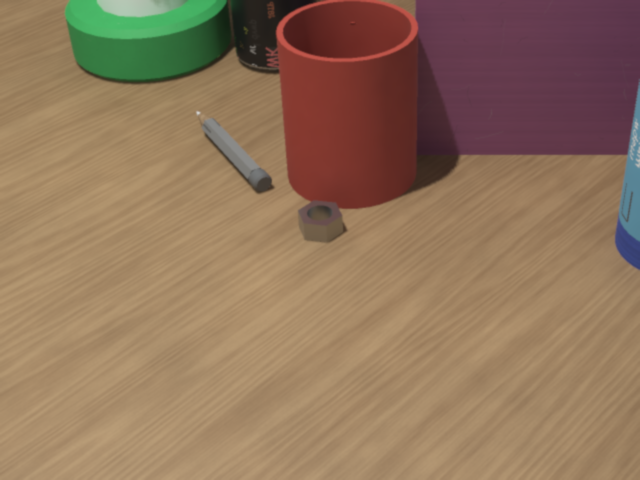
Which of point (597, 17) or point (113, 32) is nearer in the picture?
point (597, 17)

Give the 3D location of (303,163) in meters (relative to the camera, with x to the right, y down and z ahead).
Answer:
(-0.008, -0.038, 0.509)

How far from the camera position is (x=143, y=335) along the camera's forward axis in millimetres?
447

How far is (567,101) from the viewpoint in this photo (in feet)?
1.719

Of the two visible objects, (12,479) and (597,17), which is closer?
(12,479)

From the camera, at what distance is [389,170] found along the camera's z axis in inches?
19.93

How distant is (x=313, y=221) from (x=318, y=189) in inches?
1.10

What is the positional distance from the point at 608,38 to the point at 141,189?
0.247m

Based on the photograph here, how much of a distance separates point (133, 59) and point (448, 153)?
20.2 cm

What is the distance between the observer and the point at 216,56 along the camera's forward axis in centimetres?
64.2

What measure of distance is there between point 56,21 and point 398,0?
0.769 ft

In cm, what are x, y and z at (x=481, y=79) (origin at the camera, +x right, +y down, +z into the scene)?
(8.2, -8.1, 52.0)

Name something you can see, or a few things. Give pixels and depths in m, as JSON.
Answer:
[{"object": "mug", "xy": [349, 101], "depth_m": 0.476}]

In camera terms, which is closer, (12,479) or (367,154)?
(12,479)

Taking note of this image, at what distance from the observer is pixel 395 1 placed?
27.71 inches

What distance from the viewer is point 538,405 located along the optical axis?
40.3 centimetres

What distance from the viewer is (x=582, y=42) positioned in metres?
0.504

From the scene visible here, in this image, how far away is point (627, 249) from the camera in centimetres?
46.8
